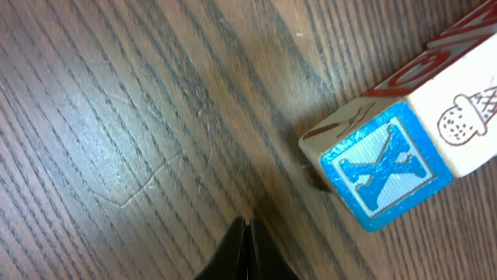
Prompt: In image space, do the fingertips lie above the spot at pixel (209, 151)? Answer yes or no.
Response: no

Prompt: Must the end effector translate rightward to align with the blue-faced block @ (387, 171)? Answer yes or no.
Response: yes

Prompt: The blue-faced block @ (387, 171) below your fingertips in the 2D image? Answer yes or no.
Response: no

